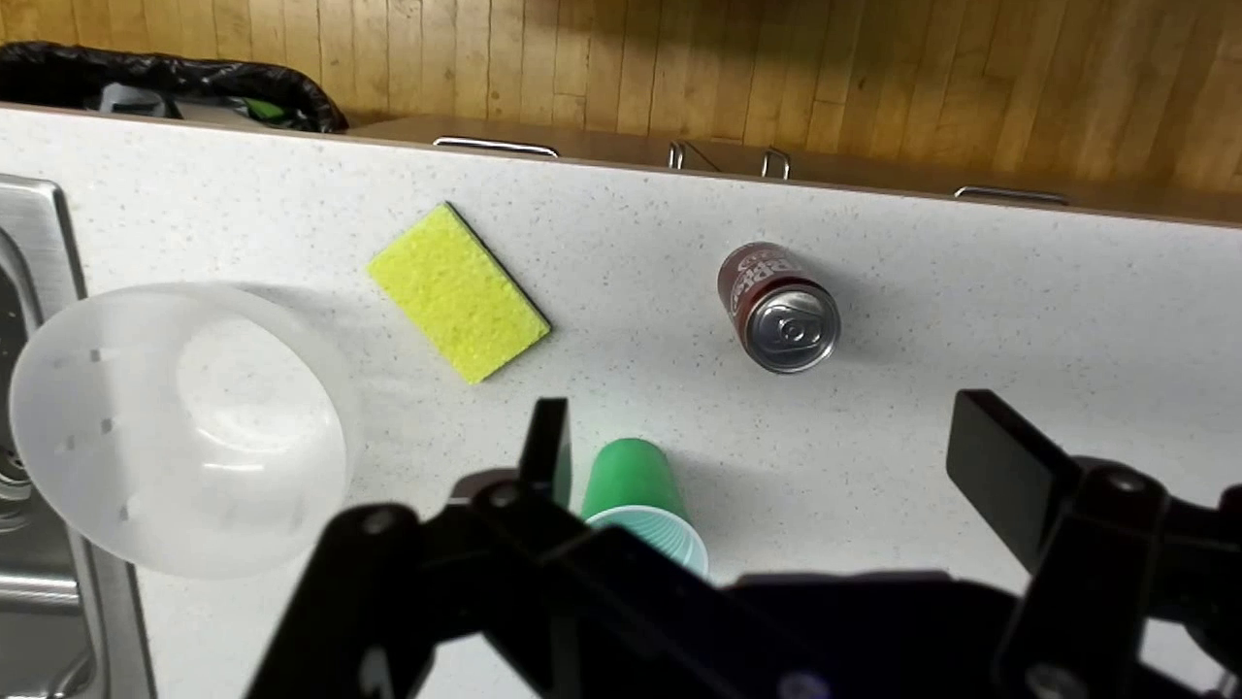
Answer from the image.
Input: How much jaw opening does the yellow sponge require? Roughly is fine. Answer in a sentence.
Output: The width across the yellow sponge works out to 71 millimeters.
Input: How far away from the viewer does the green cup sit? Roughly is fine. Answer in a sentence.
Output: The z-distance from the camera to the green cup is 418 millimeters.
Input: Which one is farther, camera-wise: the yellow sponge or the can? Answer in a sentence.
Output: Of the yellow sponge and the can, the one farther from the camera is the yellow sponge.
